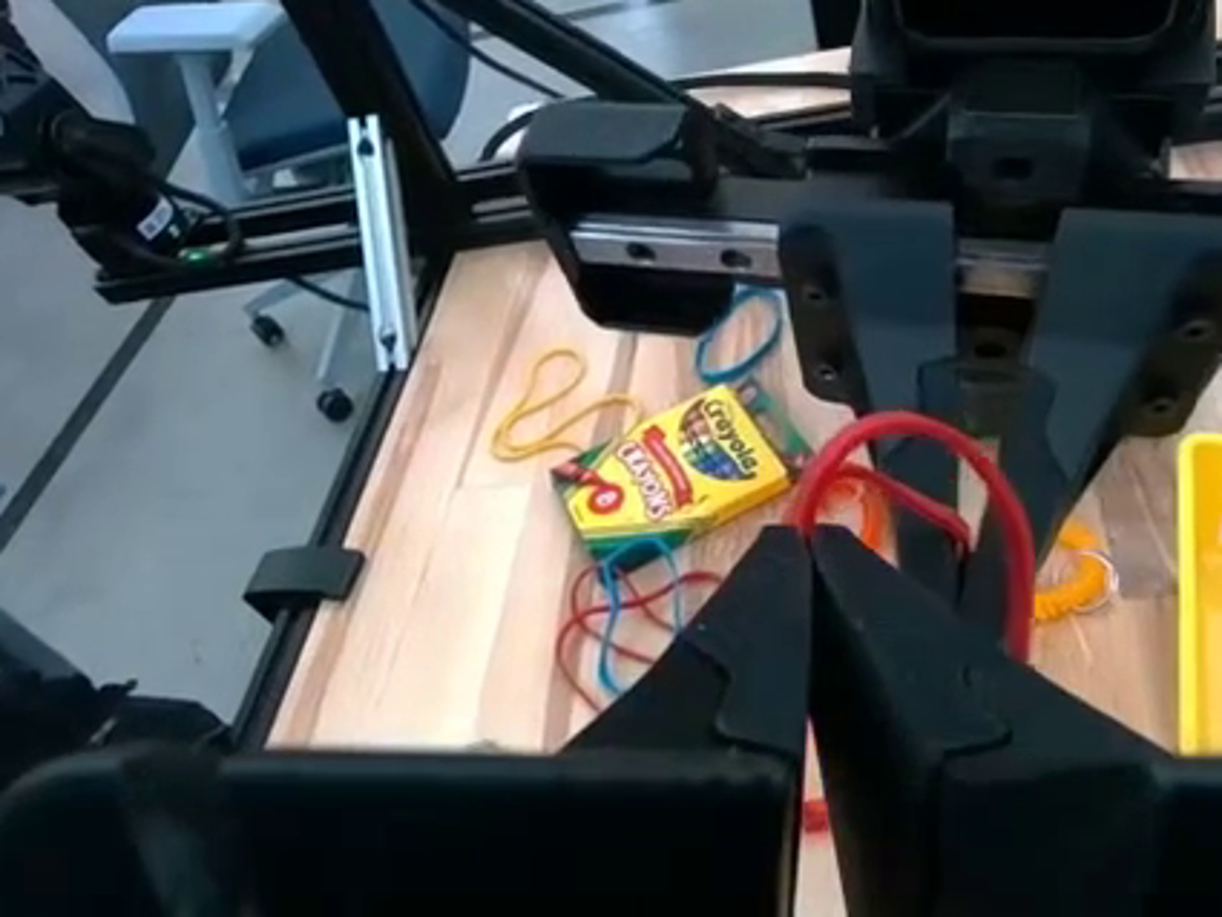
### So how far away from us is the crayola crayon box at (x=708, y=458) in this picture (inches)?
17.6 inches, roughly.

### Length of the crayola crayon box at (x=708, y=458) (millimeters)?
It's about 113 millimeters long.

